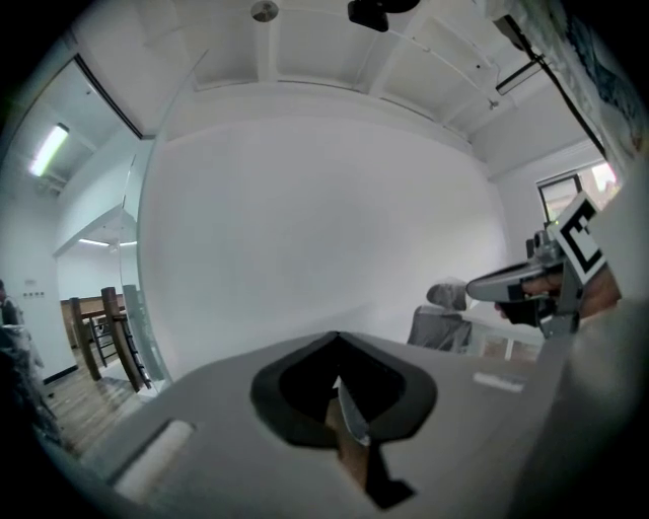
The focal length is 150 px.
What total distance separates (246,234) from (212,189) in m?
0.427

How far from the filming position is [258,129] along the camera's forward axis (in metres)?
0.940

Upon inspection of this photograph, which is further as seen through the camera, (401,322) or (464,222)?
(464,222)

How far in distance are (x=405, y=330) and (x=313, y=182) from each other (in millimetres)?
1377

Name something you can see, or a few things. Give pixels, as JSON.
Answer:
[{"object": "glass panel", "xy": [131, 314]}]

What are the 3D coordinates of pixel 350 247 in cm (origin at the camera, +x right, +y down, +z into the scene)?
(14.7, -5.4, 105.1)

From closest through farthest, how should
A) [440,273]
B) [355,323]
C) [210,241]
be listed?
[210,241]
[355,323]
[440,273]

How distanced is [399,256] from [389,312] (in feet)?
1.464

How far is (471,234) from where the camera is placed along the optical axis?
1481 mm

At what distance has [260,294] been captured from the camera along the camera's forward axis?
0.880 m

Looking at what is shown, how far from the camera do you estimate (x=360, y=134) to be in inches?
45.84

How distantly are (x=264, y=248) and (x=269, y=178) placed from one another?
488 millimetres

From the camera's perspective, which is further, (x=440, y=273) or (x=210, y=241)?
(x=440, y=273)

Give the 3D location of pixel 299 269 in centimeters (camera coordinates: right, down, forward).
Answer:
(-18.8, 8.6, 95.3)

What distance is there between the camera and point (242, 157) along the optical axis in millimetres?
902

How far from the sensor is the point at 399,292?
44.52 inches

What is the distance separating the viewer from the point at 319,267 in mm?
988

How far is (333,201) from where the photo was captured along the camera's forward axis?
41.16 inches
